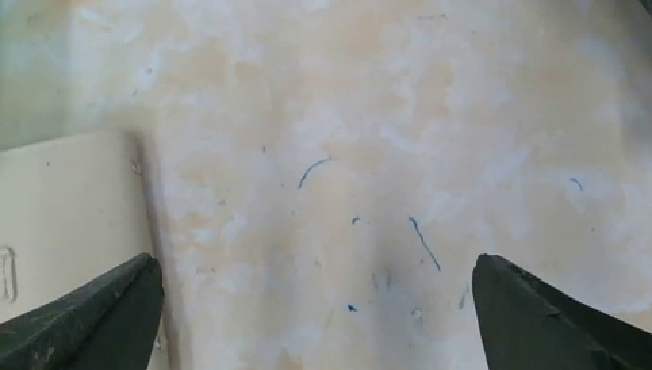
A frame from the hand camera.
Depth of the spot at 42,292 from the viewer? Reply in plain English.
Approximately 0.226 m.
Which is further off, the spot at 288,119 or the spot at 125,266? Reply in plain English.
Looks like the spot at 288,119.
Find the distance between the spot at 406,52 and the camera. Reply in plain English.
Around 0.255 m.
